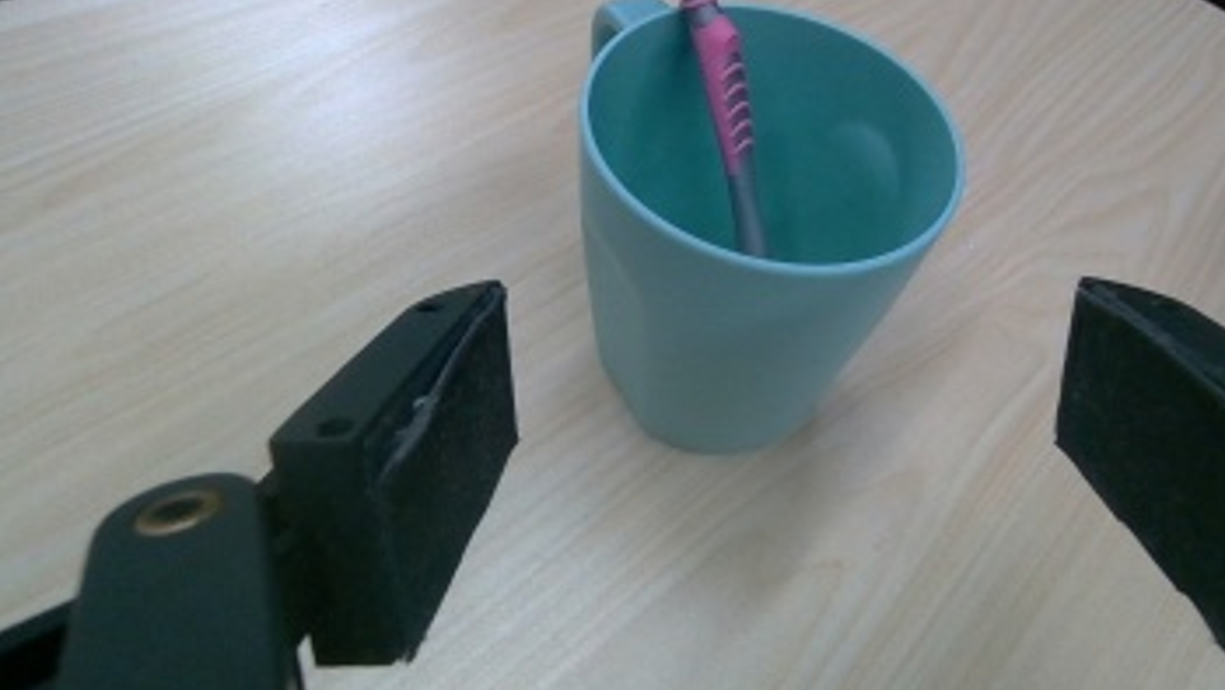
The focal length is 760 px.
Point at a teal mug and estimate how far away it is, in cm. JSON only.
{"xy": [733, 330], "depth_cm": 16.2}
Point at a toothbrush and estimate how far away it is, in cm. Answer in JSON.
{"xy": [712, 26], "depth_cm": 18.3}
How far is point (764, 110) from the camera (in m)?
0.214
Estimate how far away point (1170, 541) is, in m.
0.078
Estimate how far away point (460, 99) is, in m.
0.301
